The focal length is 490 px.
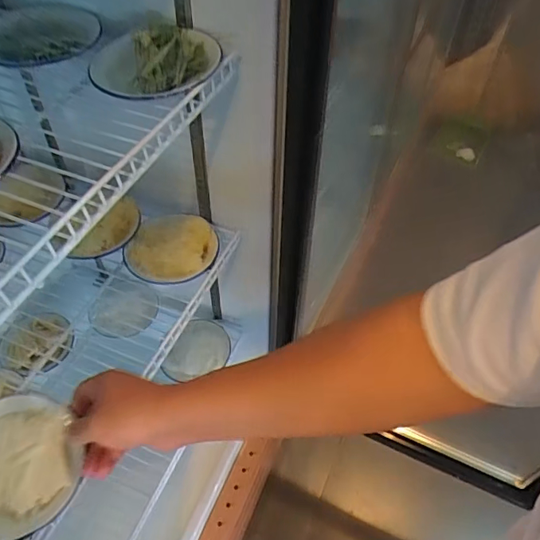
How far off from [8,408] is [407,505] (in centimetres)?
116.4

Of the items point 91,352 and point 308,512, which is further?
point 308,512

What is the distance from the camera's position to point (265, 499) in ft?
4.221

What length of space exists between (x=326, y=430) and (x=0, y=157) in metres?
0.360

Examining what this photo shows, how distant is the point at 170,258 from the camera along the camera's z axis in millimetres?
652

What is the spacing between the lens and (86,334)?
3.024 ft

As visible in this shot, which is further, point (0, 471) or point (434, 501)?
point (434, 501)

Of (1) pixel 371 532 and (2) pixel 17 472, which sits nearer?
(2) pixel 17 472

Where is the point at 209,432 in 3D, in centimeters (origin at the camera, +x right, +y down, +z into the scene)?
(-5.5, 14.8, 44.3)

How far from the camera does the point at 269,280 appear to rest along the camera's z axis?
2.778ft

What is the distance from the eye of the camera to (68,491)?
18.05 inches

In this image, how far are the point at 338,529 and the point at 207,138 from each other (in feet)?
3.598

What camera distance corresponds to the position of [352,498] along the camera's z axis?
1321mm

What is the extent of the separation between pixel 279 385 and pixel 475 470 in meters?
0.749

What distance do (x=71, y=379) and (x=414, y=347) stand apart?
709mm

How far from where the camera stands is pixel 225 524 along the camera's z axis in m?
0.949

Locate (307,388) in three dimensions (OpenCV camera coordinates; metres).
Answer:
(0.033, 0.104, 0.428)

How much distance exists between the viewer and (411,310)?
0.407m

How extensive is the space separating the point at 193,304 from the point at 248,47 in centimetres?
32.2

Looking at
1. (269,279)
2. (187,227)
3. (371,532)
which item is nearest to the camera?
(187,227)

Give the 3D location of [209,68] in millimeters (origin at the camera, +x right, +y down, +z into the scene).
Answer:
(-60, -198, 479)

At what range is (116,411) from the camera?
44.5cm

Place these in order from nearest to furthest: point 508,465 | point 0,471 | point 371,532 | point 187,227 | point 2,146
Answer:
point 2,146 → point 0,471 → point 187,227 → point 508,465 → point 371,532
